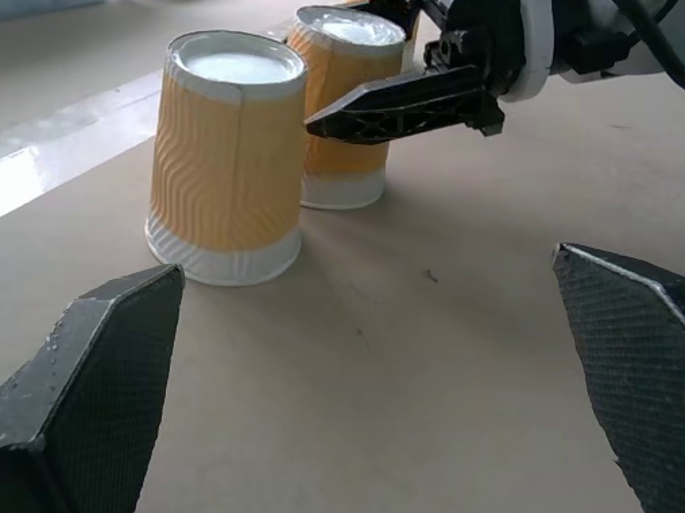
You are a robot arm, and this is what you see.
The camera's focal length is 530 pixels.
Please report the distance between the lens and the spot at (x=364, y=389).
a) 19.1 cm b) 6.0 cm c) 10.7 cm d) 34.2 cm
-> a)
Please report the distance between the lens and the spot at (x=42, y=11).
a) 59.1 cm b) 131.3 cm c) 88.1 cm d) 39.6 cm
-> d)
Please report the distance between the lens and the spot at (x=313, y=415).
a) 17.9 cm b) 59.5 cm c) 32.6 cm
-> a)
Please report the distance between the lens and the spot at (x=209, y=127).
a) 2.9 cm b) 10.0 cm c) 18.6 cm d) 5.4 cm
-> c)
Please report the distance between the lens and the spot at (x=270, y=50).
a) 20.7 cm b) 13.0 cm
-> a)
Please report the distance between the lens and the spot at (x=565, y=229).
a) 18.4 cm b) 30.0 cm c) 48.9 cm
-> b)
